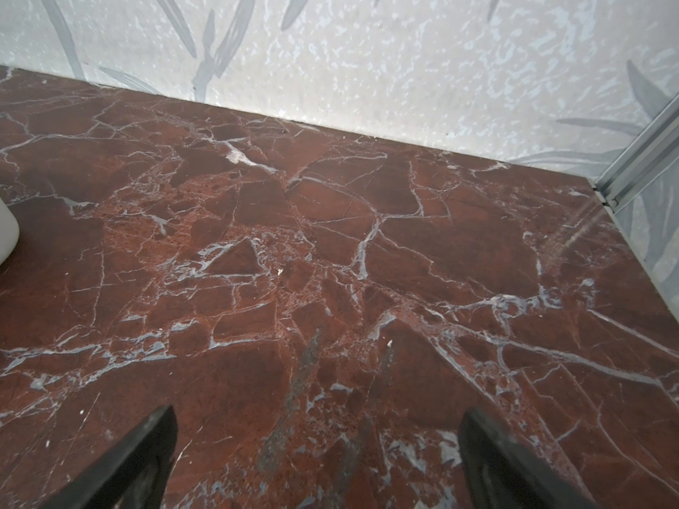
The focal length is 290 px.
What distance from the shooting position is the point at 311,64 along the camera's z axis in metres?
0.387

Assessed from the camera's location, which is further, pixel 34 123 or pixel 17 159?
pixel 34 123

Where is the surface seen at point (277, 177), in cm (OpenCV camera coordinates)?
(-7.1, -8.0, 31.7)

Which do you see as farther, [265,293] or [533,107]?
[533,107]

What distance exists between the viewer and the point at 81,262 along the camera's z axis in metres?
0.216

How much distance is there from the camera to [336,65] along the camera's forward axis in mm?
385

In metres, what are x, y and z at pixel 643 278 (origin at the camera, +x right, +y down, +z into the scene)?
(0.290, 0.022, 0.302)

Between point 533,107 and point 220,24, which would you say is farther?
point 533,107

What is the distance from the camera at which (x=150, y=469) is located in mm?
77

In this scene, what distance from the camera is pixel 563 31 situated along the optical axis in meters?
0.342

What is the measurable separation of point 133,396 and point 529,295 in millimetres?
315

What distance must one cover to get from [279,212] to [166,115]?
23.1cm

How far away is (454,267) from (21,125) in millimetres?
509

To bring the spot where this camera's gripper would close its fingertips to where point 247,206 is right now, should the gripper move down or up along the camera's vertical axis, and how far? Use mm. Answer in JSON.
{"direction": "up", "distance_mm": 96}

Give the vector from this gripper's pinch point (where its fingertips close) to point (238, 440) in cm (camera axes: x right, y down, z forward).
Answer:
(-5.3, 5.1, 6.9)

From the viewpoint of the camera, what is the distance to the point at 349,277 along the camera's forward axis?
24.9cm

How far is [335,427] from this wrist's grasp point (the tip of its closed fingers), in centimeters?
9.6

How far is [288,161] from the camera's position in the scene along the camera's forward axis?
33.7cm

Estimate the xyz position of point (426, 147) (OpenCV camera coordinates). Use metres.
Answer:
(0.115, -0.134, 0.398)

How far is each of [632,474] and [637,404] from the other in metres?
0.049

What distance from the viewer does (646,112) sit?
38.0 cm

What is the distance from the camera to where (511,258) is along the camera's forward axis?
11.49 inches

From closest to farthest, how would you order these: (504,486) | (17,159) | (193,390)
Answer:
1. (504,486)
2. (193,390)
3. (17,159)

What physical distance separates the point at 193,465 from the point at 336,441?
82 mm

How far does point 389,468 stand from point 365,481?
16 millimetres

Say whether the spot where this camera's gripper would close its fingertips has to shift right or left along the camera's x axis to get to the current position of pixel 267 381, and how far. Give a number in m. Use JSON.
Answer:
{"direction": "left", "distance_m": 0.040}

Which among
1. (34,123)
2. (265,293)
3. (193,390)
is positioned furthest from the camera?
(34,123)
